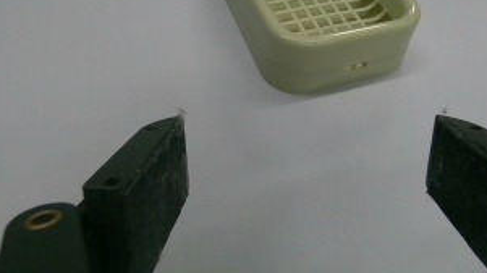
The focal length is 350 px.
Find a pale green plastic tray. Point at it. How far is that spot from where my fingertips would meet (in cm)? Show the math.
Where the fingertips would meet: pixel (303, 138), depth ≈ 11.2 cm
Pale green plastic tray: pixel (326, 12), depth ≈ 20.5 cm
Ahead = object depth − fingertip depth = 20.5 − 11.2 = 9.3 cm
Right of the fingertips ≈ 2.2 cm
Down from the fingertips ≈ -6.9 cm
Distance = √(ahead² + right² + down²) = √(9.3² + 2.2² + (-6.9)²) = 11.8 cm
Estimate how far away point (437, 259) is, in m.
0.14
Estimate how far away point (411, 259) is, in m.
0.14
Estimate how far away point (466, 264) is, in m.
0.14
